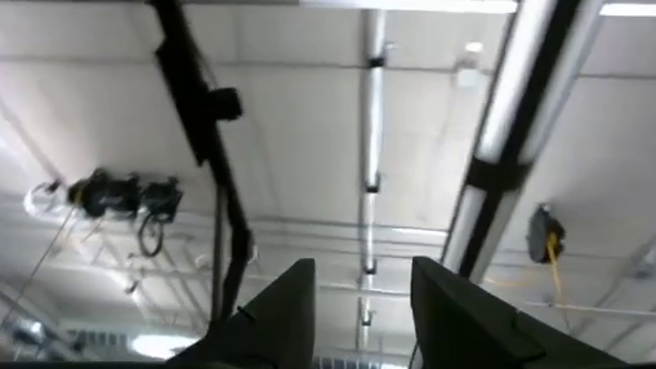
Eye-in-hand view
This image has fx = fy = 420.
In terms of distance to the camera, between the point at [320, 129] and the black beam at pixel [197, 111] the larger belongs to the point at [320, 129].
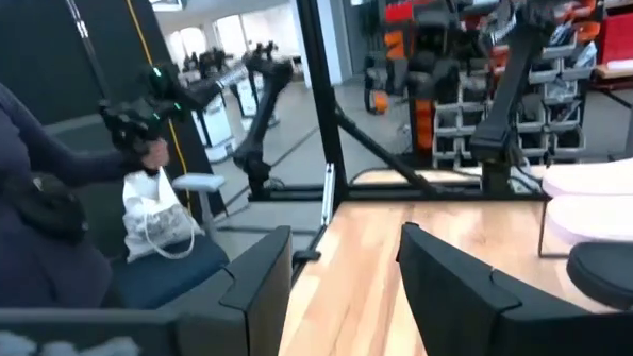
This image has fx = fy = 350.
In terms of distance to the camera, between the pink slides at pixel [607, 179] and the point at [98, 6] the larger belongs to the point at [98, 6].
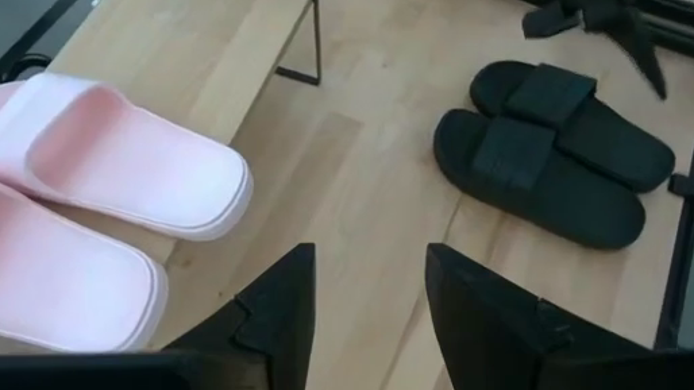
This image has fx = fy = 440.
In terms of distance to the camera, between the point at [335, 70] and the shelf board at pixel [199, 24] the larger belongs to the point at [335, 70].
